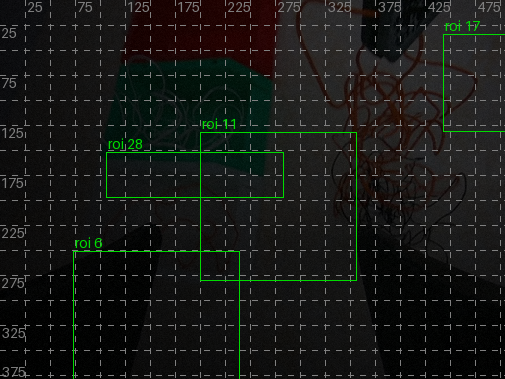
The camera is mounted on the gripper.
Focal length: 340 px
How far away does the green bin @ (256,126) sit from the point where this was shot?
Approximately 39.1 cm.
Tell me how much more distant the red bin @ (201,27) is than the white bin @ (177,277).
Approximately 13.3 cm.
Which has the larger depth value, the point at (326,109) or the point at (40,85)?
The point at (40,85).
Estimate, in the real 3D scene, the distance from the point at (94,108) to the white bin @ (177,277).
Approximately 31.4 cm.
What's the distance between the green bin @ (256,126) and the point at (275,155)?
Approximately 4.9 cm.
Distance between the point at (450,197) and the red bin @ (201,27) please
Approximately 37.9 cm.
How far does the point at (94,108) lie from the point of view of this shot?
Approximately 50.7 cm.
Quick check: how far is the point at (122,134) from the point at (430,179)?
Approximately 35.4 cm.
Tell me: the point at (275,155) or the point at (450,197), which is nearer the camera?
The point at (450,197).
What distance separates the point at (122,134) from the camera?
Approximately 40.2 cm.
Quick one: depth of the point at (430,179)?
Approximately 37.1 cm.
